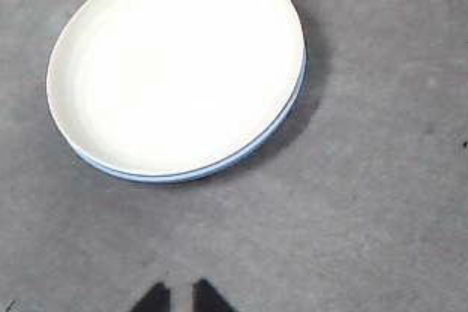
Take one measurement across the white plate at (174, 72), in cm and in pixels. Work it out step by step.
Physical span ≈ 19.8 cm
Edge pixels: (59, 128), (294, 11)
Span in pixels = √((294 - 59)² + (128 - 11)²) = 263 px
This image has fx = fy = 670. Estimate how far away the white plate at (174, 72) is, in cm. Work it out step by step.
Depth = focal length × physical span / span in pixels = 670 × 19.8 / 263 = 50.4 cm
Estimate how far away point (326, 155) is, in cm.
47.2
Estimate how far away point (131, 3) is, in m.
0.58
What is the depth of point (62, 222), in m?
0.50
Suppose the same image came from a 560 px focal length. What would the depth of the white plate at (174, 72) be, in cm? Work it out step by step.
Depth = focal length × physical span / span in pixels = 560 × 19.8 / 263 = 42.2 cm
